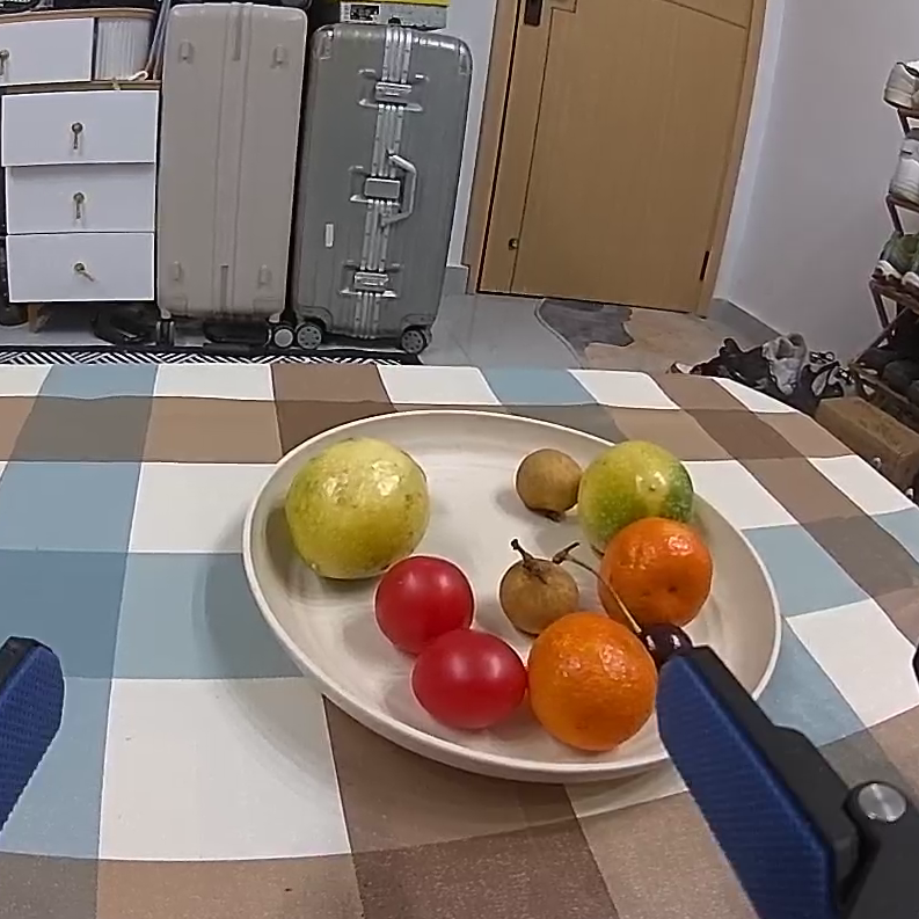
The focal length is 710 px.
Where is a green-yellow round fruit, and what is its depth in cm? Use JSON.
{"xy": [360, 494], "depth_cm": 22.8}
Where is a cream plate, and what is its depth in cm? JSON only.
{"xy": [469, 458], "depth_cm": 32.5}
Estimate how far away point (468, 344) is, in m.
1.77
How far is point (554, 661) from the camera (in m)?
0.18
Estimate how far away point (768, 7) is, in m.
1.75
